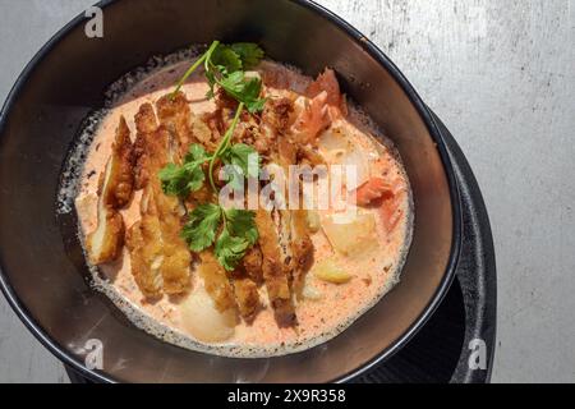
(1) Need depth of the fried chicken slice at (159, 214) from the camera. (in cm)
Solution: roughly 51.1cm
(2) How much distance separates the camera from the cilantro stem at (224, 145) (cm)?
Solution: roughly 50.4cm
(3) Camera-to-cilantro garnish range (cm)?
Solution: roughly 50.8cm
(4) How far from the camera would you say the coriander leaf at (202, 226) is (cm)?
Solution: roughly 50.3cm
(5) What distance is the potato chunk at (350, 233) from the camera at (cm)?
Solution: roughly 52.5cm
(6) Checking: how far is the coriander leaf at (202, 226) from the potato chunk at (350, 233) (cm)?
Solution: roughly 7.6cm
(7) Give the 3D distance separating the fried chicken slice at (159, 214) and point (162, 104). (in cm)
Solution: roughly 5.9cm
